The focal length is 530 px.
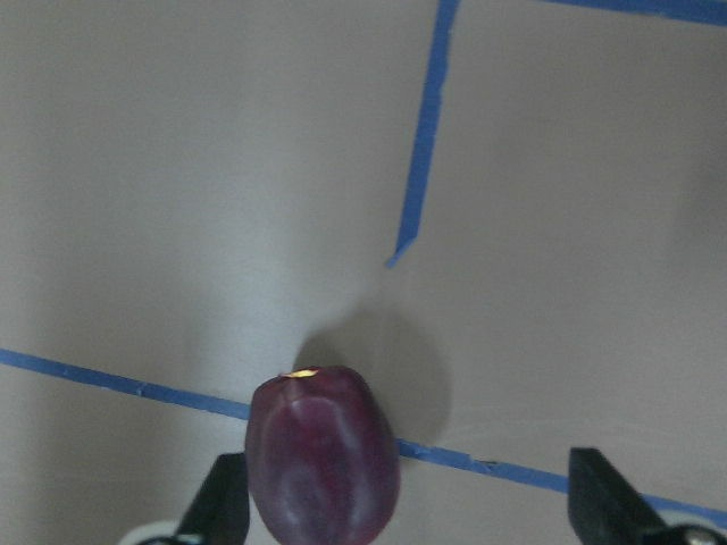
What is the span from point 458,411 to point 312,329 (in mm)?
89

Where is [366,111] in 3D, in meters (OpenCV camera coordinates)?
(0.000, -0.079, 0.258)

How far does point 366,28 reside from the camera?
0.250 metres

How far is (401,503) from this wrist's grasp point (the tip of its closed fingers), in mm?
158

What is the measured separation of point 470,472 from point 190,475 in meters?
0.166

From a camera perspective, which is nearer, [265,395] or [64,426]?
[265,395]

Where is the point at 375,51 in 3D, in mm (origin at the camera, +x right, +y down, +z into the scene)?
(5, -105, 252)

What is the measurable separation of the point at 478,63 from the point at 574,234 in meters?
0.093

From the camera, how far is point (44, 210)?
296mm

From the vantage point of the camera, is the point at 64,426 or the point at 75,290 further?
the point at 64,426

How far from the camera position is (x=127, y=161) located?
0.283 m

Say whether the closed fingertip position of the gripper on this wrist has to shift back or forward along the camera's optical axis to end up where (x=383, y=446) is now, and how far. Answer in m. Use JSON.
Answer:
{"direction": "forward", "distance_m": 0.085}

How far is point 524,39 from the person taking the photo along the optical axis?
24.1 centimetres

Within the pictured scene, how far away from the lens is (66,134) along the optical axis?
285 mm

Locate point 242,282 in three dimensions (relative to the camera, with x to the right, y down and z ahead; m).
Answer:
(-0.067, 0.005, 0.287)

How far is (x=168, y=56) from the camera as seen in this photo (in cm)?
26.7

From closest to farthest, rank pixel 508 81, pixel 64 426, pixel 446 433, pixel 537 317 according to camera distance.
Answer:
pixel 508 81 → pixel 537 317 → pixel 446 433 → pixel 64 426

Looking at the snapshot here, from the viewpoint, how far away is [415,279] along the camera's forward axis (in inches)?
10.70

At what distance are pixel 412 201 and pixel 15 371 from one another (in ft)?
0.865

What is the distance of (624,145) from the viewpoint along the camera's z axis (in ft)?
0.799

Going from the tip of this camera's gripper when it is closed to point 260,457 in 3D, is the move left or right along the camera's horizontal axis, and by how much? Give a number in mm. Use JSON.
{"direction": "left", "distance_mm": 60}

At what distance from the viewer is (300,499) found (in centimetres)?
23.3

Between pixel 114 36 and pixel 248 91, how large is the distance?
0.250 ft

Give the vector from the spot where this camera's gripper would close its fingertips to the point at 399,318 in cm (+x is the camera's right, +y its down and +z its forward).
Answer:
(0.6, -3.3, 11.7)

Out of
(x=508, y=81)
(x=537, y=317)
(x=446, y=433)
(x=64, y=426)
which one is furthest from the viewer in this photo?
(x=64, y=426)

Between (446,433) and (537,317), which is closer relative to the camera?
(537,317)

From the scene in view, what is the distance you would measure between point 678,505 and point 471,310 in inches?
5.90
